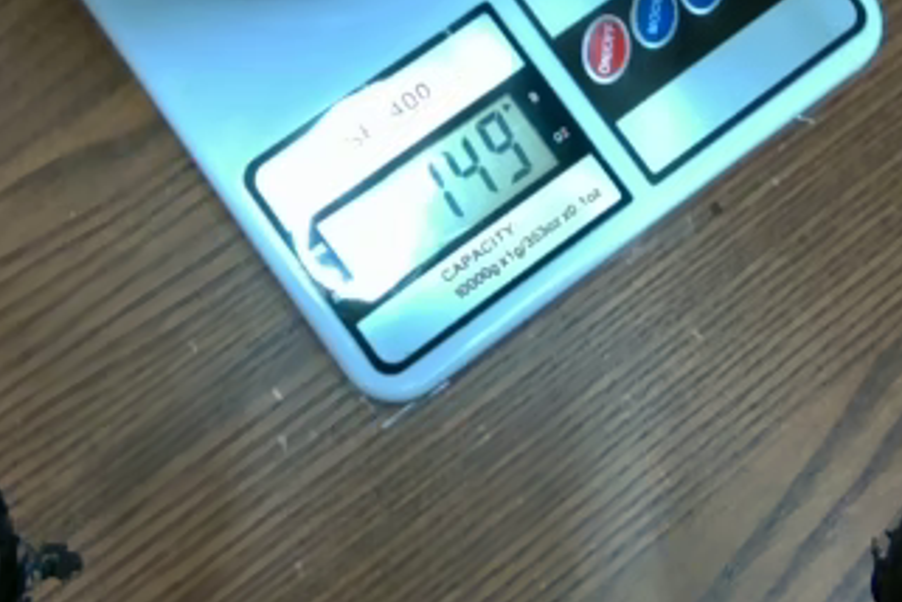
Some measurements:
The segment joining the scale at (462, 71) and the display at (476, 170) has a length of 23 millimetres.
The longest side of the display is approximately 54 millimetres.
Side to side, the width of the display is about 21 millimetres.
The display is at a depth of 203 millimetres.
